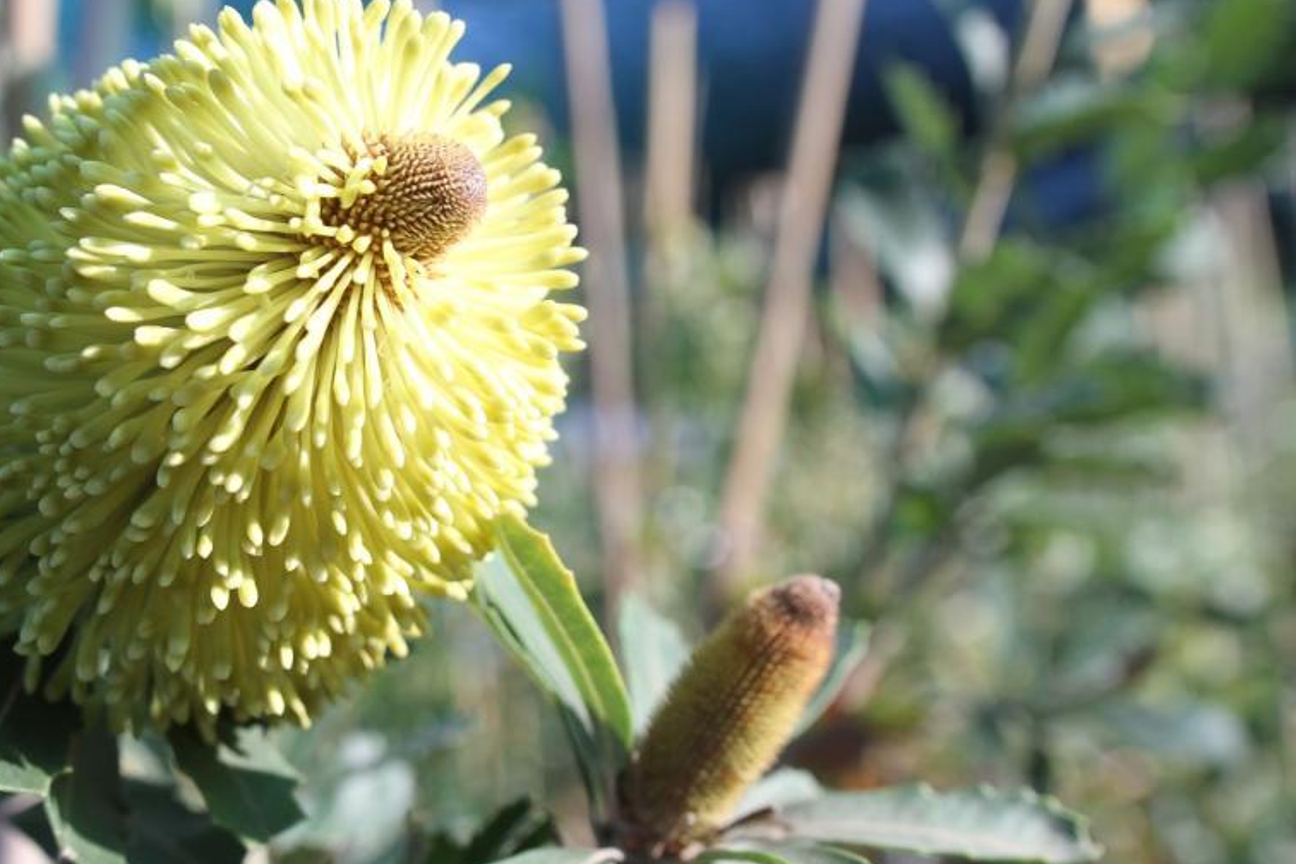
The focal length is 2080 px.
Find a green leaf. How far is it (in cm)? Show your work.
Location: (947, 823)
Edges: (779, 813), (1087, 834)
Span in the image = √((1087 - 779)² + (834 - 813)²) = 309 px
True span ≈ 4.4 cm
Depth = focal length · true span / span in the image = 2080 · 4.4 / 309 = 29.6 cm
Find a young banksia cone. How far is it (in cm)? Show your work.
Location: (731, 712)
Edges: (640, 846), (823, 580)
Span in the image = √((823 - 640)² + (846 - 580)²) = 323 px
True span ≈ 4.4 cm
Depth = focal length · true span / span in the image = 2080 · 4.4 / 323 = 28.3 cm
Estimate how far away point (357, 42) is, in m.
0.262
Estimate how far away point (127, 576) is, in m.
0.257
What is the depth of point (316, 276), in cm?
25.6
